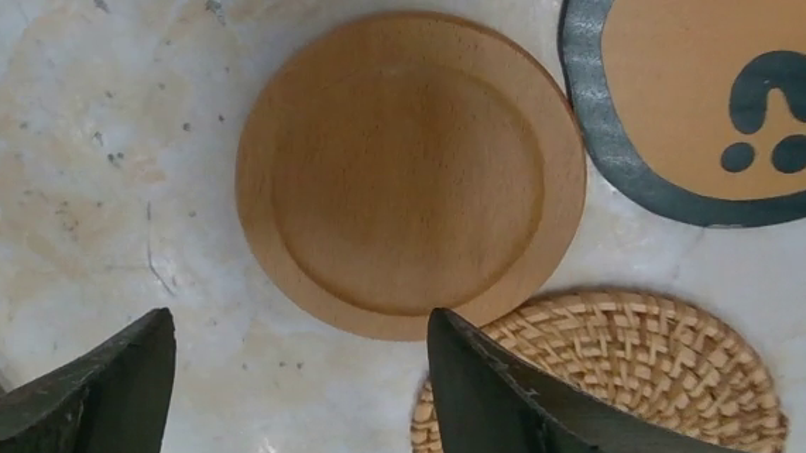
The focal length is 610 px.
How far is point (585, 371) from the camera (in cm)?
17.5
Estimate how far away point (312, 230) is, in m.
0.170
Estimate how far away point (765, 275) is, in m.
0.160
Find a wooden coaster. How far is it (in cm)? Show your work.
Pixel: (411, 174)
Opposite edges: (236, 176), (585, 176)
Size in pixels = 585 - 236 = 349 px
Real size ≈ 9.1 cm
Distance = focal length × real size / size in pixels = 610 × 9.1 / 349 = 15.9 cm
